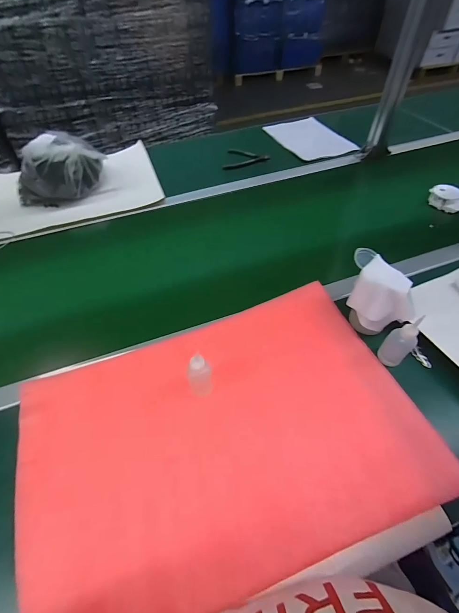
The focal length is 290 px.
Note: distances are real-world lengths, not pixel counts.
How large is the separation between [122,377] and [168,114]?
1.89 metres

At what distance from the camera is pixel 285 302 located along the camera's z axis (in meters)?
0.55

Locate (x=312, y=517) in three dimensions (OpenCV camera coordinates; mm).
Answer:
(98, 247, 350)

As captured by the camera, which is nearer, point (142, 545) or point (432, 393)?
point (142, 545)

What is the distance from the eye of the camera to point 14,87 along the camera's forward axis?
152.6 cm

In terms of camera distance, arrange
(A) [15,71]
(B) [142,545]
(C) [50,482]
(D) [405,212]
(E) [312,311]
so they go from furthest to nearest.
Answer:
1. (A) [15,71]
2. (D) [405,212]
3. (E) [312,311]
4. (C) [50,482]
5. (B) [142,545]

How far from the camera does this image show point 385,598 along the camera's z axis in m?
0.24

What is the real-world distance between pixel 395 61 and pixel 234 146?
46.5 cm

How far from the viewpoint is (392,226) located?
0.77 m

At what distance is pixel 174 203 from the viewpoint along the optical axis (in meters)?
0.82

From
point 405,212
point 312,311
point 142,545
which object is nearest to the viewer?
point 142,545

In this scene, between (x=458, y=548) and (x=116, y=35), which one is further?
(x=116, y=35)

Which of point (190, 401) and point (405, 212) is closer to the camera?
point (190, 401)

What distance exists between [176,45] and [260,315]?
1.82 metres

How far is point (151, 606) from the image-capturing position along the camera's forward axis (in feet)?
1.01

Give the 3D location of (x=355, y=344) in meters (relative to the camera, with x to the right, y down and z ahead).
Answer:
(0.213, 0.064, 0.496)

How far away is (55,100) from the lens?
1642 millimetres

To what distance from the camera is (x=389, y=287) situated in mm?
436

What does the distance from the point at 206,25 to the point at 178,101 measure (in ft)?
1.28

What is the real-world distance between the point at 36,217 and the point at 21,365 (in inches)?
21.57

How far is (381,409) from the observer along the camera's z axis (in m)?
0.43

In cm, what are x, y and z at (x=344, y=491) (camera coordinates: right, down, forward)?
(14.5, 23.2, 37.3)

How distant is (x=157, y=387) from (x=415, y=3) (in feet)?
3.14
